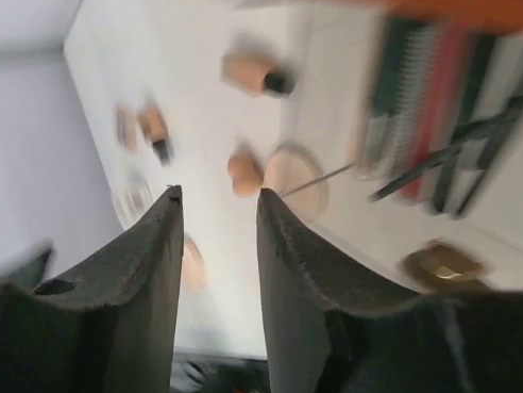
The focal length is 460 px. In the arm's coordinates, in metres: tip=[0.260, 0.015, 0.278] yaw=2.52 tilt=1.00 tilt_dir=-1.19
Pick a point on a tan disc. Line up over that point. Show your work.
Tan disc: at (291, 168)
Where the gripper would land: (415, 118)
Gap right in the image ≈ -0.210 m
Gap up in the image ≈ -0.158 m
Image right, in the arm's axes = (cos(yaw), sin(yaw)) = (cos(2.52), sin(2.52)) = (-0.813, 0.582)
Image up, in the arm's axes = (-sin(yaw), cos(yaw)) = (-0.582, -0.813)
Move = gap right · image right + gap up · image up = -0.210 · (-0.813, 0.582) + (-0.158) · (-0.582, -0.813) = (0.263, 0.006) m
New position = tip + move = (0.260, 0.015) + (0.263, 0.006) = (0.523, 0.021) m
Distance to move = √(0.263² + 0.006²) = 0.263 m
Lined up before the move (within 0.02 m)? 0.263 ≥ 0.02, so no
